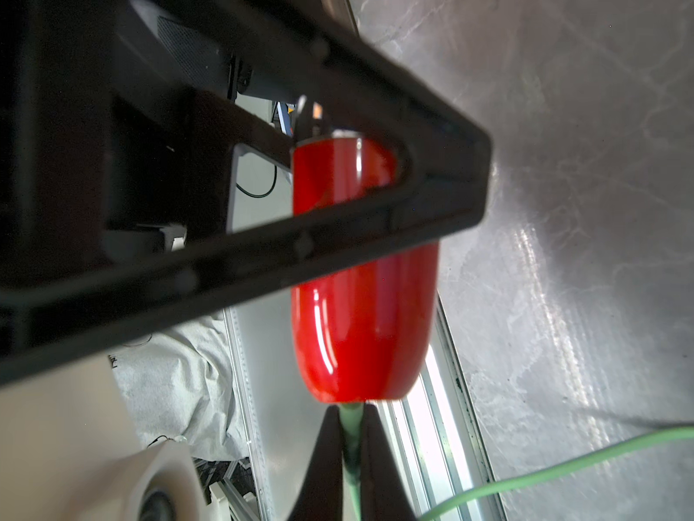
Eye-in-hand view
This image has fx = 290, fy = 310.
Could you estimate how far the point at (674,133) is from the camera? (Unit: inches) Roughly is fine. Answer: 4 inches
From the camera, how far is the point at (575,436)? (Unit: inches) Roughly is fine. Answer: 5 inches
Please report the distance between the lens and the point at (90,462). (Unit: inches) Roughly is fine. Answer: 3 inches
